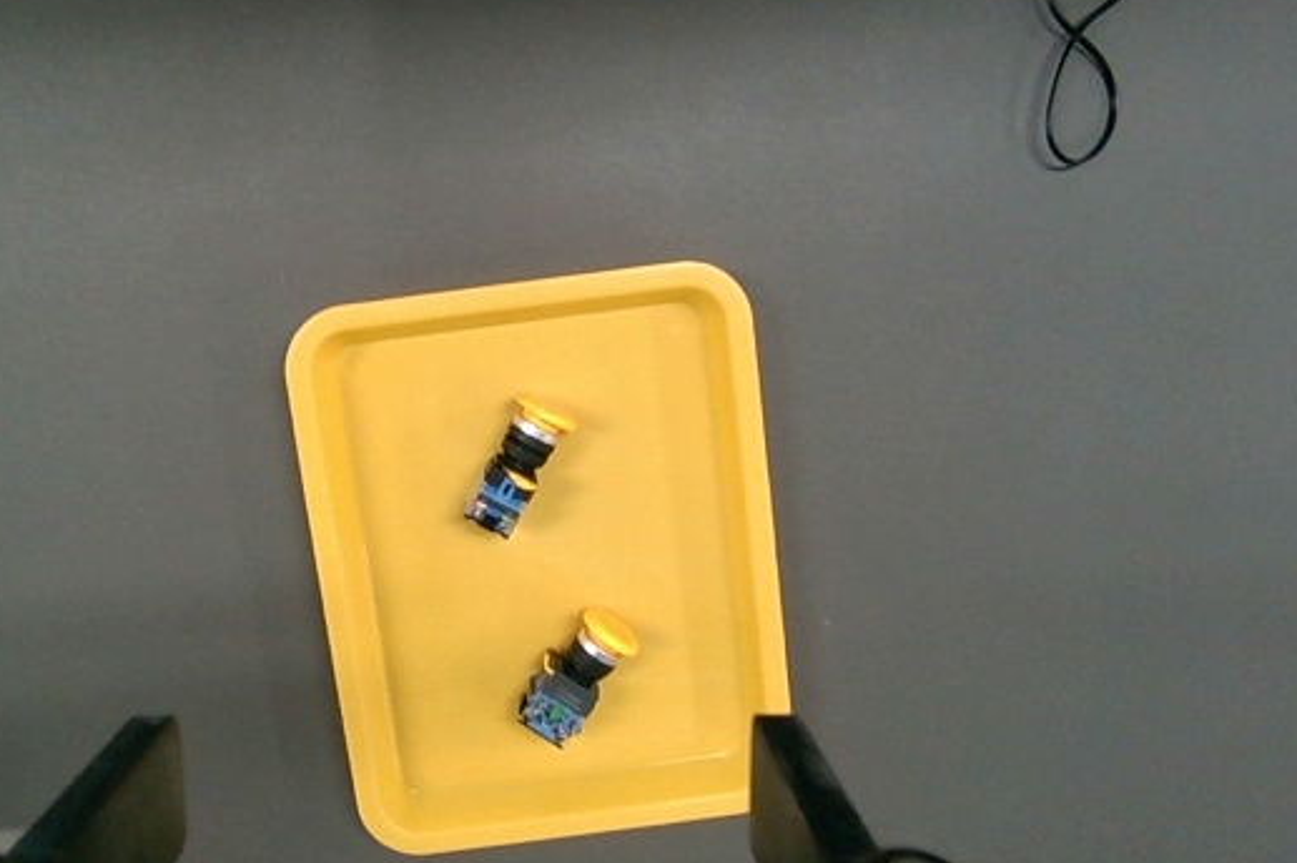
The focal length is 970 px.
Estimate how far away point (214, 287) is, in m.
0.57
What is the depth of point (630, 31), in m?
0.56
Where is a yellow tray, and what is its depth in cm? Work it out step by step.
Position in the image: (645, 523)
Edge pixels: (510, 283), (582, 831)
Apparent span = √((582 − 510)² + (831 − 283)²) = 553 px
Actual span ≈ 33.2 cm
Depth = focal length × actual span / apparent span = 970 × 33.2 / 553 = 58.2 cm
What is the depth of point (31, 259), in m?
0.57
